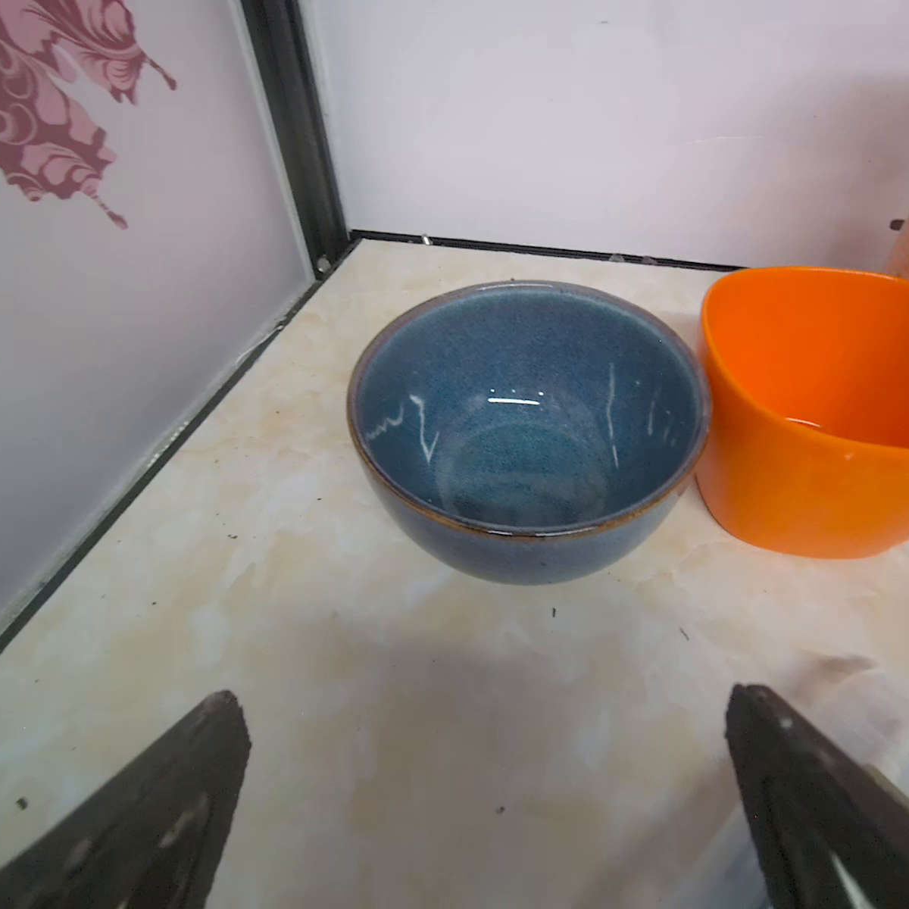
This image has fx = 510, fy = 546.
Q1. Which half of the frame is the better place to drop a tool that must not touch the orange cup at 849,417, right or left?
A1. left

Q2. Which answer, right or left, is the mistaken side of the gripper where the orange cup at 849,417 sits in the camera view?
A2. left

